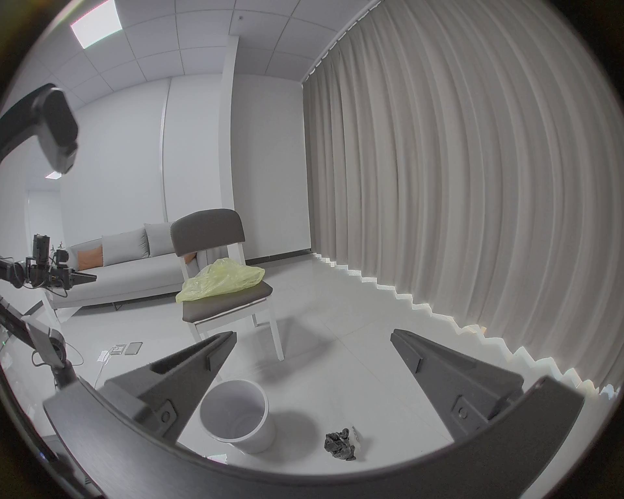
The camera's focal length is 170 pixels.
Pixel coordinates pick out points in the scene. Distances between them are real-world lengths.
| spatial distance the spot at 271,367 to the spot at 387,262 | 121 cm. |
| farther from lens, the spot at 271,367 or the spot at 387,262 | The spot at 387,262. |
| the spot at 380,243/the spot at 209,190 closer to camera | The spot at 380,243. |
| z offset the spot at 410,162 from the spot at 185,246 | 29 cm. |
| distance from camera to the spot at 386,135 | 115 cm. |
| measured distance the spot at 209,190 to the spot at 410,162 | 227 cm. |
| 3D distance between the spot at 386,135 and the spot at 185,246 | 161 cm. |
